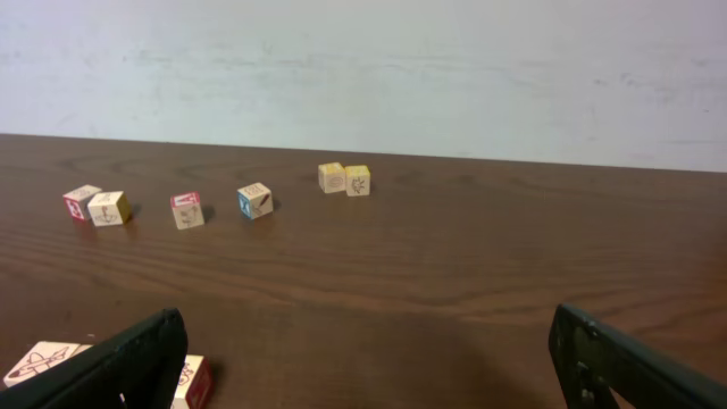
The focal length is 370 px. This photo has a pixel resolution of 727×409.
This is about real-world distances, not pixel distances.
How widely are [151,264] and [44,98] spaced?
1.607ft

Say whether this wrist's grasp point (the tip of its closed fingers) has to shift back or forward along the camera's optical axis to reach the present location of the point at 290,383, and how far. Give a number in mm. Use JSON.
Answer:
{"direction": "forward", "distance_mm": 165}

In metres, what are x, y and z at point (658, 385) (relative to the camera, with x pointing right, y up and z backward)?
(0.051, -0.031, -0.062)

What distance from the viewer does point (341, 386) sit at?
25.8cm

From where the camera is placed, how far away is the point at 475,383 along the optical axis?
0.262 meters

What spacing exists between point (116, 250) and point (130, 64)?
1.145 ft

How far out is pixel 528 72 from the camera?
0.508m

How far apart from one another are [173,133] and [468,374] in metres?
0.593

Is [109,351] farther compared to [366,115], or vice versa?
[366,115]

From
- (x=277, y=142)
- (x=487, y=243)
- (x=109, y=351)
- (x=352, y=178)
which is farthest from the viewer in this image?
(x=277, y=142)

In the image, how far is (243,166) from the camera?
55.6 centimetres

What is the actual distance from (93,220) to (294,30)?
1.168 feet

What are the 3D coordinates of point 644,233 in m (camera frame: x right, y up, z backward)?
(0.330, -0.035, -0.423)

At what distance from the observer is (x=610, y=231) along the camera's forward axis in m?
0.426

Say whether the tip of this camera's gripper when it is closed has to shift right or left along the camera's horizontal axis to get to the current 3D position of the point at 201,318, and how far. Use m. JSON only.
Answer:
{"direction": "left", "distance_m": 0.133}

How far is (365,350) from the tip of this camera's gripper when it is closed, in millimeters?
205

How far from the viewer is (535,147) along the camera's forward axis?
22.07 inches

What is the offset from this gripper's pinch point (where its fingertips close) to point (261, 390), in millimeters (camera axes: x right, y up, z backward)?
(-68, -96, -161)

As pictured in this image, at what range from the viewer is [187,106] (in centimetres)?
60.0

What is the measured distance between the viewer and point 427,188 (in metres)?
0.508

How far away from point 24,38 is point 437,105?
65.9 centimetres

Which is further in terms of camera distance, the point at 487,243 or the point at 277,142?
the point at 277,142

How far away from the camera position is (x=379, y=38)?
508 millimetres

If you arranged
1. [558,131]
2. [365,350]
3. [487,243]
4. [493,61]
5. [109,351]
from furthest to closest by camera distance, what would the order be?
[558,131], [493,61], [487,243], [365,350], [109,351]

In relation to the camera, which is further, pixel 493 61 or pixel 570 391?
pixel 493 61

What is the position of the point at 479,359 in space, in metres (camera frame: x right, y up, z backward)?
(0.091, -0.119, -0.279)

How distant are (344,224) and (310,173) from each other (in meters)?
0.141
